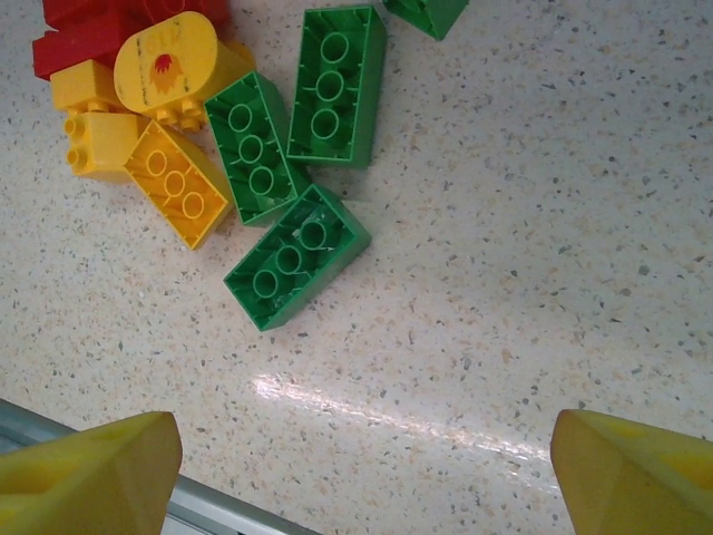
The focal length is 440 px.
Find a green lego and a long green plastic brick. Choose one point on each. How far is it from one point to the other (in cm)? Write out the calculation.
Green lego: at (248, 119), depth ≈ 20.9 cm
Long green plastic brick: at (318, 236), depth ≈ 19.7 cm
Offset in the image plane ≈ 6.7 cm
Depth offset = 20.9 − 19.7 = 1.2 cm
Total distance = √(offset in the image plane² + depth offset²) = √(6.7² + 1.2²) = 6.8 cm
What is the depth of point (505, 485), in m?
0.183
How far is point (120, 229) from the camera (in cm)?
25.8
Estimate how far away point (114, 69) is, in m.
0.214
